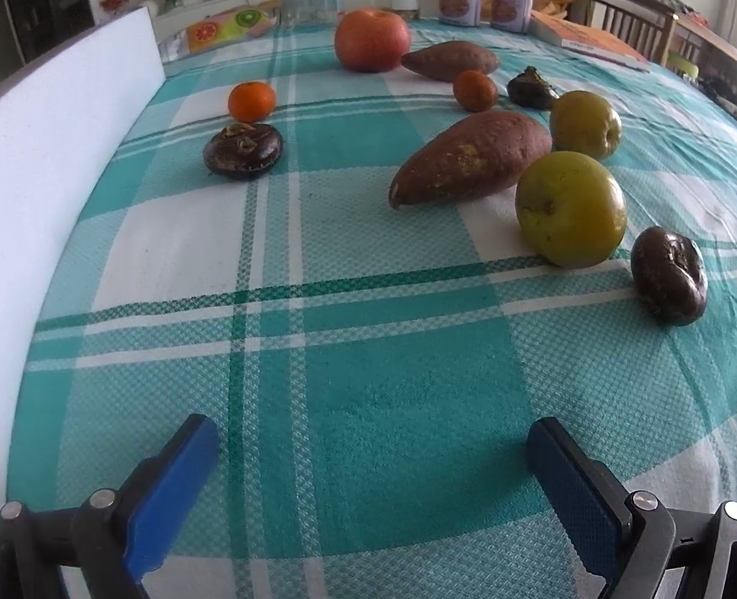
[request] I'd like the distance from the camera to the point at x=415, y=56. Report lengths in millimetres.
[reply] 256
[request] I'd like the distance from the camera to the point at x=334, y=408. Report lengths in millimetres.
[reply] 116
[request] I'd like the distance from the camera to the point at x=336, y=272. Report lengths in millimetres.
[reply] 150
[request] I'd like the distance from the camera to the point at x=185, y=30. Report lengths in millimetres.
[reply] 368
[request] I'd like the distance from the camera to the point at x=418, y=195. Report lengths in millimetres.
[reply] 155
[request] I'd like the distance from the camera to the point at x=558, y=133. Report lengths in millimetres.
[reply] 199
